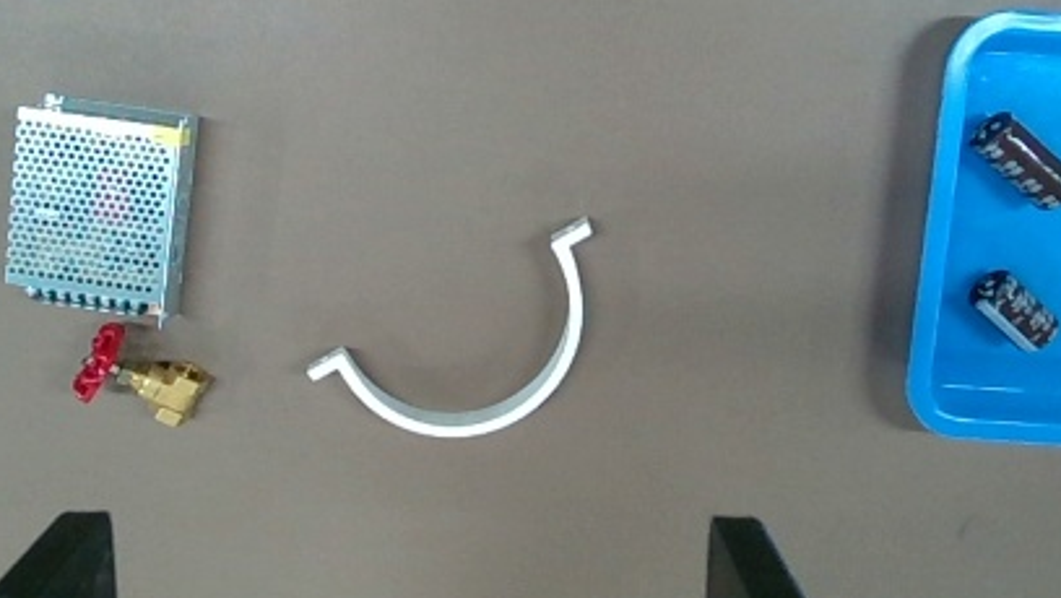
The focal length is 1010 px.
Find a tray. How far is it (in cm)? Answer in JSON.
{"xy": [934, 230], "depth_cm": 60.6}
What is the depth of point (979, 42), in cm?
59.0
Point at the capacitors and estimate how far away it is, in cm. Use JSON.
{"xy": [1015, 310], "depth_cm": 61.5}
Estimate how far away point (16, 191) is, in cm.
60.6
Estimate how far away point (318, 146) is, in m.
0.634
